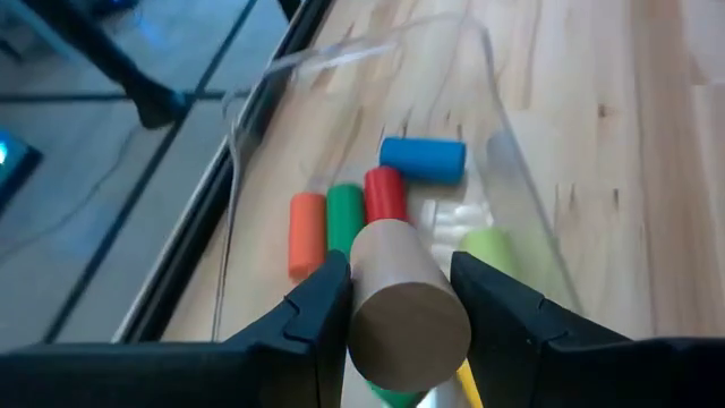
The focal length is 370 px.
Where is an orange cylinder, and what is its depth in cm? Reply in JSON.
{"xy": [308, 230], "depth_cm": 26.3}
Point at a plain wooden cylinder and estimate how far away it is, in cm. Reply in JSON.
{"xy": [409, 340], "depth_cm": 8.6}
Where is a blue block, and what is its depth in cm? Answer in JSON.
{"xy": [428, 159], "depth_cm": 27.0}
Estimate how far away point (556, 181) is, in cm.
26.6
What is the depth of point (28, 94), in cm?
258.1
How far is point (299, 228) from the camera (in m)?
0.266
